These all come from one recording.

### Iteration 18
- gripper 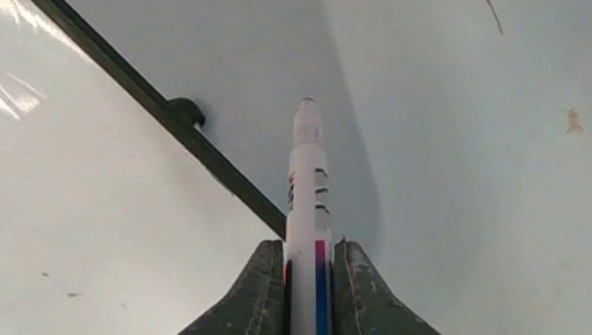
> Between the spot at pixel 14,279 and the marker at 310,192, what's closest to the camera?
The marker at 310,192, I think.
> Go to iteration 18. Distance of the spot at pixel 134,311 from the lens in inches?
Looks like 10 in.

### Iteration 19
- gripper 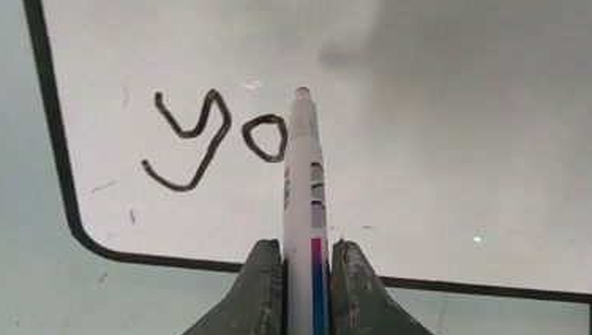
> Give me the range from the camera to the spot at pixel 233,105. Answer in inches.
I'd say 9 in.
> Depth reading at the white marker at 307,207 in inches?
The white marker at 307,207 sits about 6 in away.
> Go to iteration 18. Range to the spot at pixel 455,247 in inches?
Around 11 in.
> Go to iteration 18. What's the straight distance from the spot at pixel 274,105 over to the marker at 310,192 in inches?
About 7 in apart.
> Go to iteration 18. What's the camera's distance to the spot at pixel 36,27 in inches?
Approximately 8 in.
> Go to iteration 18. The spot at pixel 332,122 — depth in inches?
That's 12 in.
